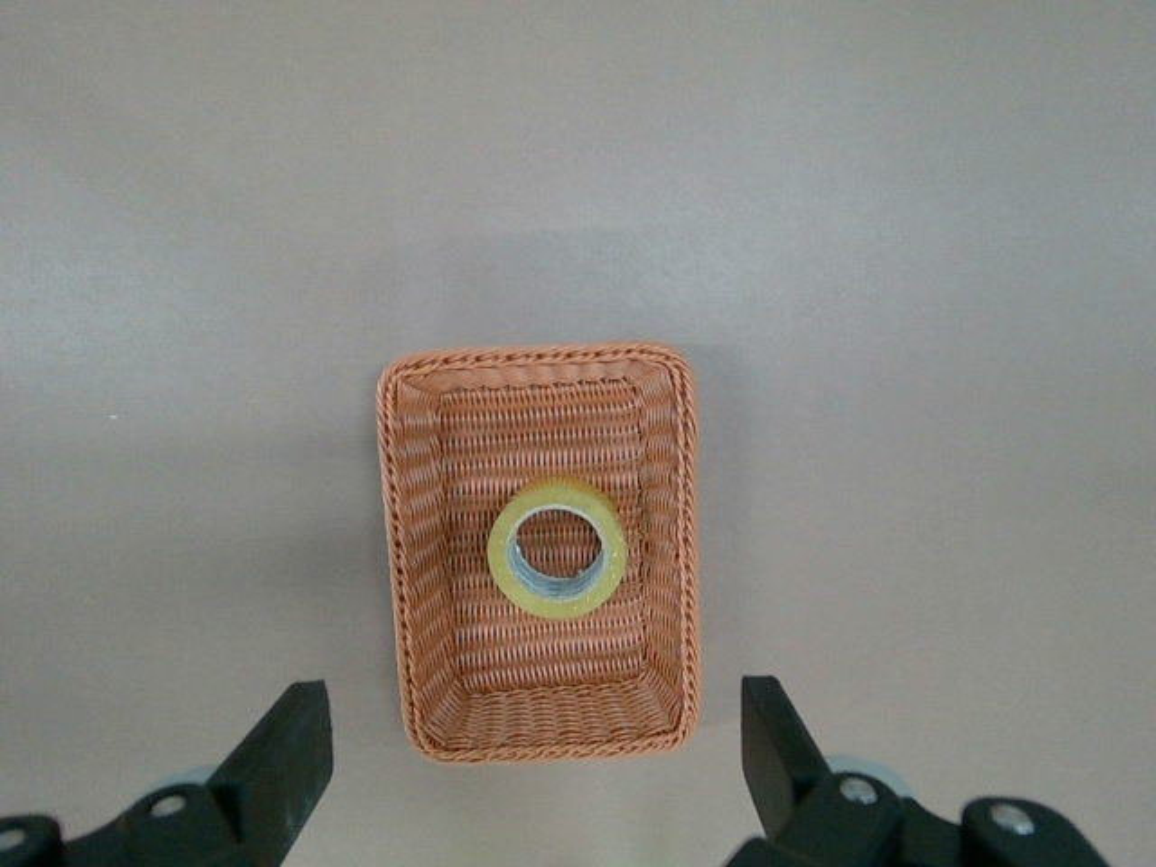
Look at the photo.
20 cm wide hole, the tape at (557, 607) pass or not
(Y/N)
Y
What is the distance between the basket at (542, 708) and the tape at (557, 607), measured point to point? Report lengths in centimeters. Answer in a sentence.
A string stretched from the basket at (542, 708) to the tape at (557, 607) would measure 10.9 cm.
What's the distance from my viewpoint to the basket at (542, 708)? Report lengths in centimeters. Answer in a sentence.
The z-distance from the camera to the basket at (542, 708) is 61.1 cm.
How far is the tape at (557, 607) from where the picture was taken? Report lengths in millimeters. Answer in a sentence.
The distance between the lens and the tape at (557, 607) is 569 mm.
